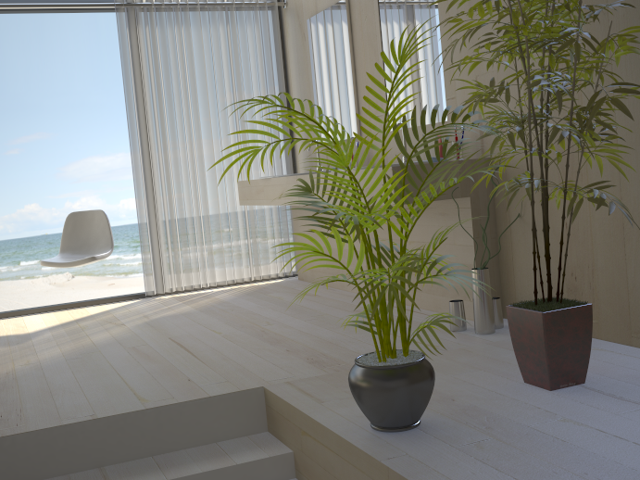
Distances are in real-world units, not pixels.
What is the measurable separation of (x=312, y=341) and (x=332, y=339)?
0.10 m

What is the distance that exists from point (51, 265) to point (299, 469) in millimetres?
2821

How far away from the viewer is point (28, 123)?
49.8ft

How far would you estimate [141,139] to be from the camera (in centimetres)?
576

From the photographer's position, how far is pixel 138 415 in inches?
114

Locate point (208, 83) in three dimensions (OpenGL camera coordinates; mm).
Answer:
(-805, 1130, -5905)

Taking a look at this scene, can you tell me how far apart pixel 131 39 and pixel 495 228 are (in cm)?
311

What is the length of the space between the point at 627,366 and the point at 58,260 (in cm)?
352

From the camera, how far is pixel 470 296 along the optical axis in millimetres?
3948

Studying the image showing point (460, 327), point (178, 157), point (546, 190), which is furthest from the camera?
point (178, 157)

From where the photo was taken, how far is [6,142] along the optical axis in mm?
15063

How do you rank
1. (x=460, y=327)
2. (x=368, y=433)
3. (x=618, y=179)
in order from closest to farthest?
(x=368, y=433), (x=618, y=179), (x=460, y=327)

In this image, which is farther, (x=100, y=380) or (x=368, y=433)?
(x=100, y=380)

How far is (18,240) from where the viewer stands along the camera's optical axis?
15.2 meters

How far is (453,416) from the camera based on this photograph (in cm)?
251

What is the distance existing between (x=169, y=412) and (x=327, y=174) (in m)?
1.19

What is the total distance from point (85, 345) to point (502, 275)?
7.05 ft

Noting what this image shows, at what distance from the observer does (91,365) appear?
12.3 feet

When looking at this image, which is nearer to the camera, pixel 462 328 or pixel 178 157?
pixel 462 328

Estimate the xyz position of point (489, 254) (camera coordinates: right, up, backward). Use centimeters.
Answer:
(75, -6, -361)

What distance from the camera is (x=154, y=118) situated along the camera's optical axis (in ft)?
18.8

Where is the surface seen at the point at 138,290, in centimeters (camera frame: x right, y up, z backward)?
(-352, -98, -1588)

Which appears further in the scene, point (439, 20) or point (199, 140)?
point (199, 140)
